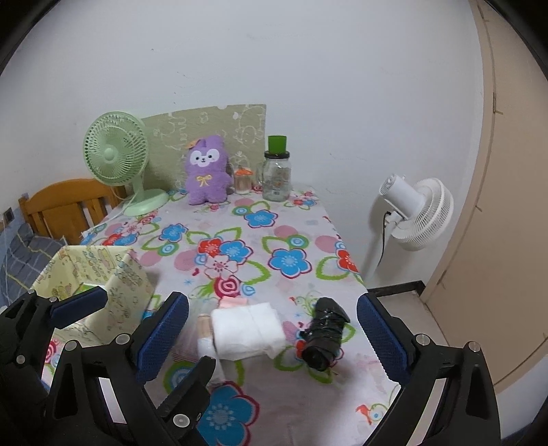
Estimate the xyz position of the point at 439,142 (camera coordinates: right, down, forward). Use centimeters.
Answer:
(73.2, -40.4, 64.2)

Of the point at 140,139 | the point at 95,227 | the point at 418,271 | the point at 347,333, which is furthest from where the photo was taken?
the point at 418,271

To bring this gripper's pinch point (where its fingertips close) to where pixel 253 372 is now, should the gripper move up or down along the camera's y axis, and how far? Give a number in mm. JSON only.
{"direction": "down", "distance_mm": 131}

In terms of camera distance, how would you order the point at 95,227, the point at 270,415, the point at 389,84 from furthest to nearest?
1. the point at 389,84
2. the point at 95,227
3. the point at 270,415

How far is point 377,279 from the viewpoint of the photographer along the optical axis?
3.489ft

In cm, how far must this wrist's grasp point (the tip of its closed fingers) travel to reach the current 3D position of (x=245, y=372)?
16.1

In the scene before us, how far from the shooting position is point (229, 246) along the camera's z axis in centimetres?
43.1

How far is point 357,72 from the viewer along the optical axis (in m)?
0.514

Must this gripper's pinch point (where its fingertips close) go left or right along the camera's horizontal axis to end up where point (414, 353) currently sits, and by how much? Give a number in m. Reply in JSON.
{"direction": "right", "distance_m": 0.053}

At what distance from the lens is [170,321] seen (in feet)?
0.286

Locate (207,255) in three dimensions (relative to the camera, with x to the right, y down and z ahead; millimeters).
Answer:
(-127, 39, 400)

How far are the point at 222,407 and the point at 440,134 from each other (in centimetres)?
110.2

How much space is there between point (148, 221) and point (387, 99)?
2.925 ft

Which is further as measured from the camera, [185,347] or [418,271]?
[418,271]

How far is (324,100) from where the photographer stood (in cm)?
57.6

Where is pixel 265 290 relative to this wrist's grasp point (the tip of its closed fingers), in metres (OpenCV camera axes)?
(-0.013, 0.053, 0.205)

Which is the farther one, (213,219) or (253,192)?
(253,192)

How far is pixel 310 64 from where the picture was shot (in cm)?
50.4

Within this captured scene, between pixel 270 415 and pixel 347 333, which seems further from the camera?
pixel 347 333

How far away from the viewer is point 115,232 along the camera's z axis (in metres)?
0.472

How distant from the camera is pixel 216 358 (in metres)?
0.212

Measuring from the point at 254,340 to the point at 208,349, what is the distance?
58mm

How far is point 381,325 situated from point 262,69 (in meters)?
0.709

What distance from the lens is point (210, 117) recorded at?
23.15 inches

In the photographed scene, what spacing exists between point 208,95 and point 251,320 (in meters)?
0.648

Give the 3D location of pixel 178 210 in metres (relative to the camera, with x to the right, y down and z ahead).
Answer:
(-0.273, -0.073, 0.570)

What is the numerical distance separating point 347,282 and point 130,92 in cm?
86.2
